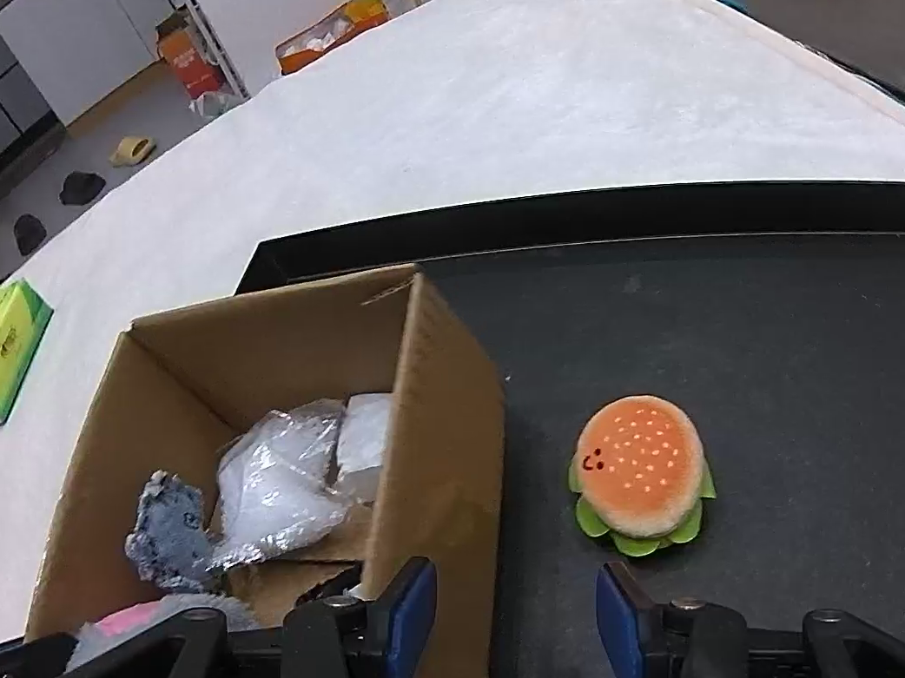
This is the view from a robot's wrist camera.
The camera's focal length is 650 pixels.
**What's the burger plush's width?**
Roughly 49 mm.

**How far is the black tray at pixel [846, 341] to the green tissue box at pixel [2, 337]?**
Roughly 646 mm.

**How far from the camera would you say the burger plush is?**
Roughly 232 mm.

